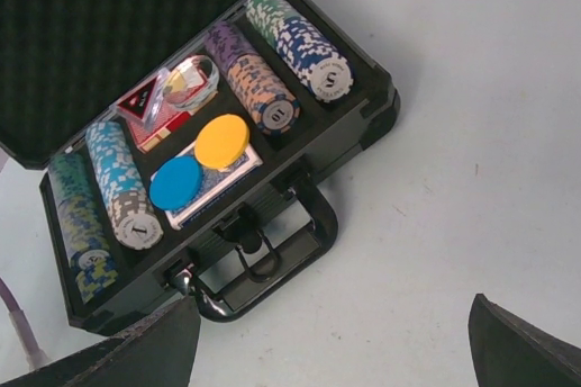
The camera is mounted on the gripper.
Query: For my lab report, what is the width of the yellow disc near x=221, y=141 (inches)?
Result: 2.0 in
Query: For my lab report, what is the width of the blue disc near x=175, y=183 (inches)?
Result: 2.0 in
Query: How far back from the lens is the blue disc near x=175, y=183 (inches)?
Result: 15.9 in
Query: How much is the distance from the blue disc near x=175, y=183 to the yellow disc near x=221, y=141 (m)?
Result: 0.052 m
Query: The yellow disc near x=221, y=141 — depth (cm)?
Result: 40.1 cm
